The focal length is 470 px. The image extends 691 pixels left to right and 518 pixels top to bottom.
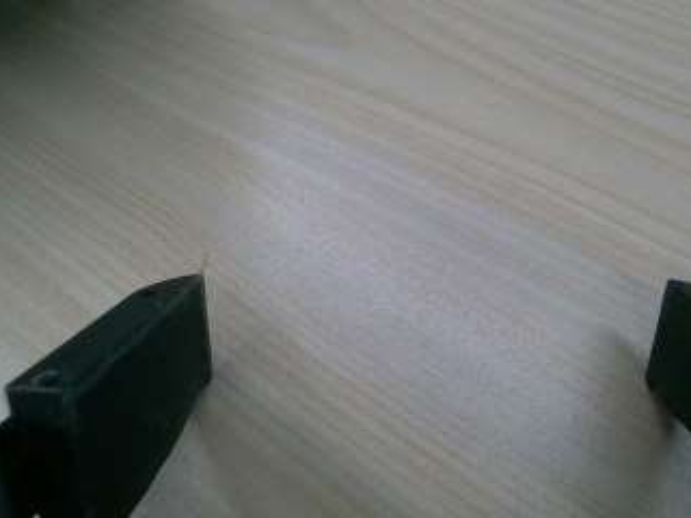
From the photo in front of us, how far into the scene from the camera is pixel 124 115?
136 mm

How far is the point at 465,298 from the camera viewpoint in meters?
0.104

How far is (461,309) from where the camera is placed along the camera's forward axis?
0.337ft

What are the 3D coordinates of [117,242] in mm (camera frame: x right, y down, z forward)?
(-54, -4, 117)

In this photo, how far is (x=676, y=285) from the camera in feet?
0.242

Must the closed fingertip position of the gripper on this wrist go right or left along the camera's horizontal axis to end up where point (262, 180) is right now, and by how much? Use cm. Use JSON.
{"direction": "left", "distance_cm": 3.9}

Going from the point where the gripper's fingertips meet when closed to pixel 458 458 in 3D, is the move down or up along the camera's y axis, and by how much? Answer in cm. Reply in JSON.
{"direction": "down", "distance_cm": 3.2}

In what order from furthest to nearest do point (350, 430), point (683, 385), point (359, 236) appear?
1. point (359, 236)
2. point (350, 430)
3. point (683, 385)

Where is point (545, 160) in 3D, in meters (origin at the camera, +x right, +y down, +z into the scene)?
(0.053, -0.026, 0.120)

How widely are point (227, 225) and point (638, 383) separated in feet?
0.323

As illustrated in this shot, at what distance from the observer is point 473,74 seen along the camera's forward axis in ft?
0.446

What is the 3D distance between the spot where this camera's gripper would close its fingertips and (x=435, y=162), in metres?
0.034

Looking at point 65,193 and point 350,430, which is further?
point 65,193

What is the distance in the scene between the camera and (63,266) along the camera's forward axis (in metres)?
0.115

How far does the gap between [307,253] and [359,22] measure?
84 millimetres

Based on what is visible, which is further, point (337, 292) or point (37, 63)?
point (37, 63)

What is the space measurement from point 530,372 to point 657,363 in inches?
0.94

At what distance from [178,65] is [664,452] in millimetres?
159

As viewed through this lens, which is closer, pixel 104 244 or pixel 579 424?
pixel 579 424

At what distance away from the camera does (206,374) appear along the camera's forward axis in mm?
97

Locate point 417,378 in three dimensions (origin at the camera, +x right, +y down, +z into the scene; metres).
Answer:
(0.015, 0.025, 0.097)

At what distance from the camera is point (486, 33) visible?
14.4cm

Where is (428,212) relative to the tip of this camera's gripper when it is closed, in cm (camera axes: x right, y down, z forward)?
(0.3, -1.8, 0.4)

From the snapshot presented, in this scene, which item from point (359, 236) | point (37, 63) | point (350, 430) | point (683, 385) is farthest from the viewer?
point (37, 63)

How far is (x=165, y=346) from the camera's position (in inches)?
2.78
